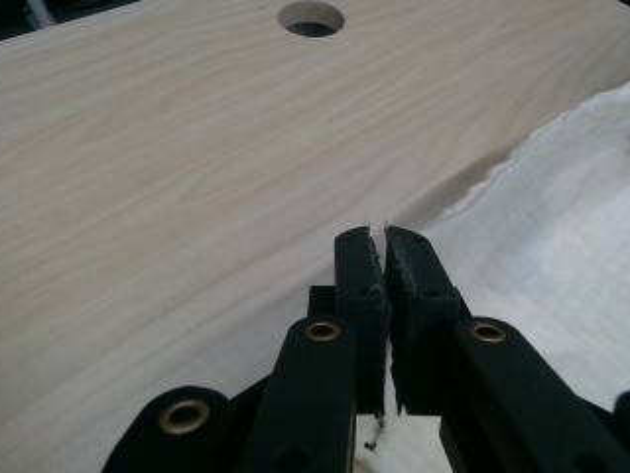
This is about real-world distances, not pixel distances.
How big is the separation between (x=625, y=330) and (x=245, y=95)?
24.1cm

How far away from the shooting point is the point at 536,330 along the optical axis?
18.8 centimetres

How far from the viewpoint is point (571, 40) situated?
12.51 inches

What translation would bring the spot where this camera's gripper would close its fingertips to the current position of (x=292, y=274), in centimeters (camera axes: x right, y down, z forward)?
(-2.7, 1.0, 8.7)

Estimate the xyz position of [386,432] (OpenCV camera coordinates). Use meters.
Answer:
(0.028, 0.076, 0.164)

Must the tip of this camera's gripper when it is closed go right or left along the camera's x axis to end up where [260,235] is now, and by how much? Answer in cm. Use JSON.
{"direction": "left", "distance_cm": 4.3}

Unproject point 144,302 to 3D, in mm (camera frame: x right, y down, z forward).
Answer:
(-74, 29, 191)

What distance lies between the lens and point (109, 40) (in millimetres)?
293

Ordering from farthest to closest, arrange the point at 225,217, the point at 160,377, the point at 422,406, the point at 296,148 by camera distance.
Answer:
1. the point at 296,148
2. the point at 225,217
3. the point at 160,377
4. the point at 422,406

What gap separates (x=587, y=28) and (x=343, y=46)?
0.20 m

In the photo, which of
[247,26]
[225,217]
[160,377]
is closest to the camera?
[160,377]

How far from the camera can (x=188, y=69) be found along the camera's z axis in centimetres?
27.8

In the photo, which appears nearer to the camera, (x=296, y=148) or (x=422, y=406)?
(x=422, y=406)

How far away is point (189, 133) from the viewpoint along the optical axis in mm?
248

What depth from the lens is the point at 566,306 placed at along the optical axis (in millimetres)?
195

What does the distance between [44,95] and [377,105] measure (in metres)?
0.20

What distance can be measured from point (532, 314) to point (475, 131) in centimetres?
12.0

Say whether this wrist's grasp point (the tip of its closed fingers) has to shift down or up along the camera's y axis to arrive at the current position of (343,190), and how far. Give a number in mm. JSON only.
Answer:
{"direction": "up", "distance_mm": 32}

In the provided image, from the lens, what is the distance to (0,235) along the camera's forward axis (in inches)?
8.18

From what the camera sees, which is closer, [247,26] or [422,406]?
[422,406]

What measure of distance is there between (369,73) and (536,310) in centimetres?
18.2

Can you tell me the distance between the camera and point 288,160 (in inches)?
9.40

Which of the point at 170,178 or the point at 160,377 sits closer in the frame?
the point at 160,377

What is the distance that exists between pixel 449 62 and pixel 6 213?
281 mm

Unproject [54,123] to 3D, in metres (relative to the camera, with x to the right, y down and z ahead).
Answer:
(-0.147, -0.064, 0.249)

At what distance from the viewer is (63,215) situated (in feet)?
0.70

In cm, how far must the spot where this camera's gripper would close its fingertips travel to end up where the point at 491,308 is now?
10.7
